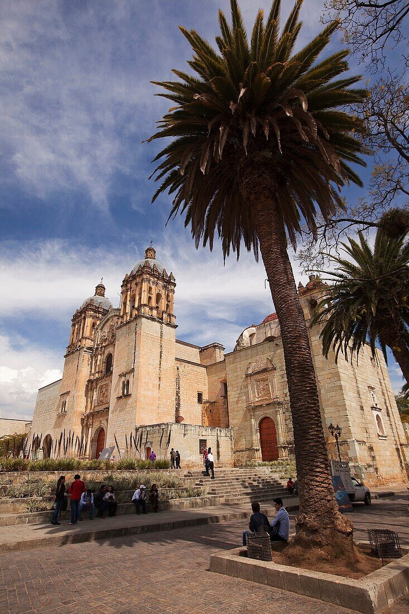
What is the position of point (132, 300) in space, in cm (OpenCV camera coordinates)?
(-710, -69, 3350)

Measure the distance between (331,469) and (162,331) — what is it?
20240 mm

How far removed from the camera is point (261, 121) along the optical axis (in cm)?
734

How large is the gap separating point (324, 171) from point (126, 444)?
24911 millimetres

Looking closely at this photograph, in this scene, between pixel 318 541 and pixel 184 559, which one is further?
pixel 184 559

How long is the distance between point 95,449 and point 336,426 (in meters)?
22.6

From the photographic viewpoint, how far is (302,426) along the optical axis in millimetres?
6059

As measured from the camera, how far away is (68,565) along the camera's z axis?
20.4 feet

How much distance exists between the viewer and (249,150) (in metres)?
8.05

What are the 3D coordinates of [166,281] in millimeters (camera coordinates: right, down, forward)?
(-3859, -2639, 34531)

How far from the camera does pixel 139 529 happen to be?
9.20 meters

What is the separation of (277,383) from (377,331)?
1211 cm

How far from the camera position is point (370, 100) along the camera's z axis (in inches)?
297

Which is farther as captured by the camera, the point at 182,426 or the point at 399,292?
the point at 182,426

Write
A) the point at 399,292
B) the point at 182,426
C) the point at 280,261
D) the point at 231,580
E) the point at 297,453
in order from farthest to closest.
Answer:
the point at 182,426 > the point at 399,292 > the point at 280,261 > the point at 297,453 > the point at 231,580

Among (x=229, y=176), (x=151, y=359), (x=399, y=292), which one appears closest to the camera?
(x=229, y=176)

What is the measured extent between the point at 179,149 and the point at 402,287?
9594 millimetres

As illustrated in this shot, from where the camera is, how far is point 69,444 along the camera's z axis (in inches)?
1351

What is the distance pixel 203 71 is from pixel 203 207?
3200mm

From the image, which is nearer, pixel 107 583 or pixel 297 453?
pixel 107 583

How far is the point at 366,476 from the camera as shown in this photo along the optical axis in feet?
65.5

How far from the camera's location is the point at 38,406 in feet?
148

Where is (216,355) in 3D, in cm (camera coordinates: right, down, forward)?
(138, 543, 3822)
